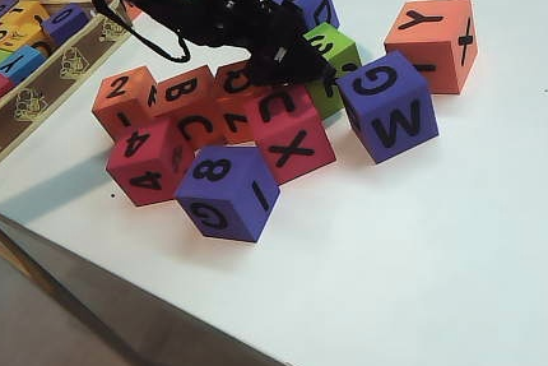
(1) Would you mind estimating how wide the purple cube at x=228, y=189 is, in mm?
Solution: 69 millimeters.
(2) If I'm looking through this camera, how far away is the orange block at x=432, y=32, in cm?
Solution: 42.2 centimeters.
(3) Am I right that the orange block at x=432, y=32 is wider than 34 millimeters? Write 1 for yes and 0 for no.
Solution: 1
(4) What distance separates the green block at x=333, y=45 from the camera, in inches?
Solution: 18.2 inches.
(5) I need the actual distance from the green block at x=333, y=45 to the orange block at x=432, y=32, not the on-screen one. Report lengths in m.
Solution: 0.077 meters.
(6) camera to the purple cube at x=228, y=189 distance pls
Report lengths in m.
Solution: 0.398 meters.
